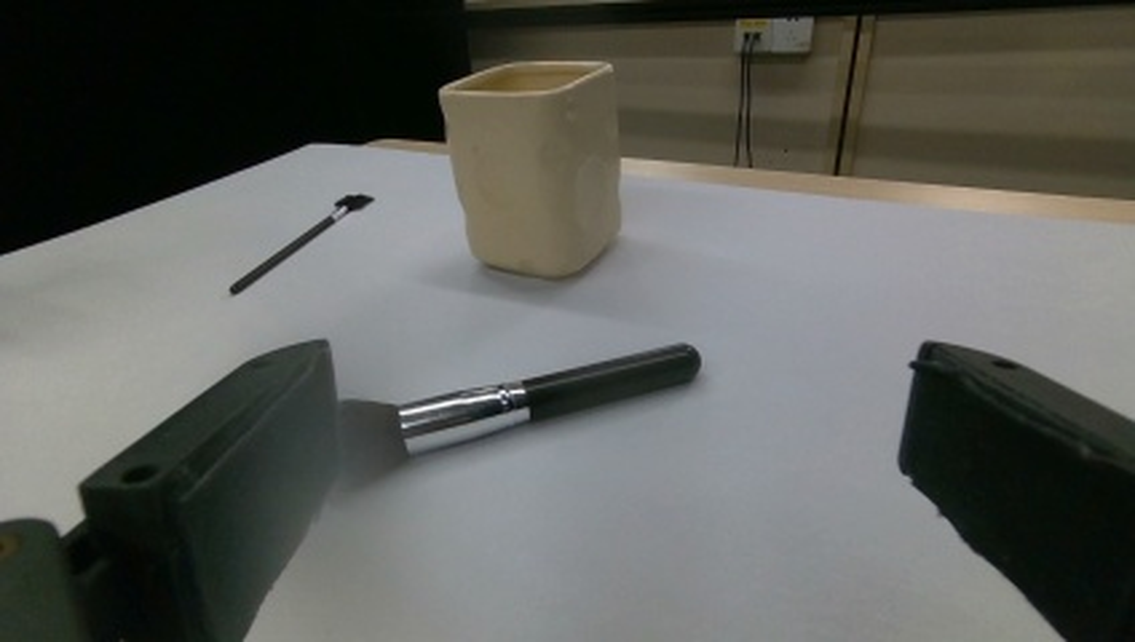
Input: How long is the cream square cup near (531, 113) please?
Output: Around 13.5 cm.
Input: is the cream square cup near (531, 113) thinner than 4.1 cm across
Answer yes or no.
Output: No.
Input: What's the range from the camera to the cream square cup near (531, 113)?
Output: Around 28.9 cm.
